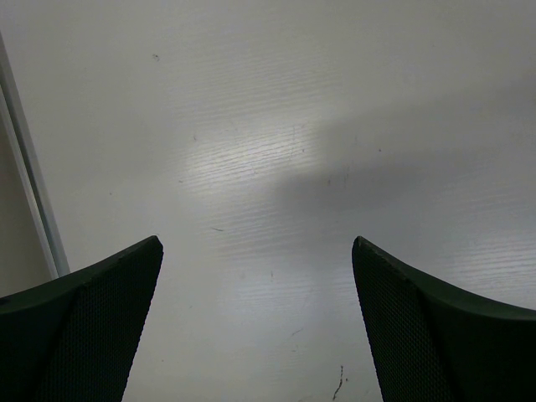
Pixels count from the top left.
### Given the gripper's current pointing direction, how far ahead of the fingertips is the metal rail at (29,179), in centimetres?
15.6 cm

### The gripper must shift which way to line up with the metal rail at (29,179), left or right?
left

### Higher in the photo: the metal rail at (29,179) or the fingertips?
the metal rail at (29,179)

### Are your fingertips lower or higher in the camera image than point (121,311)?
higher

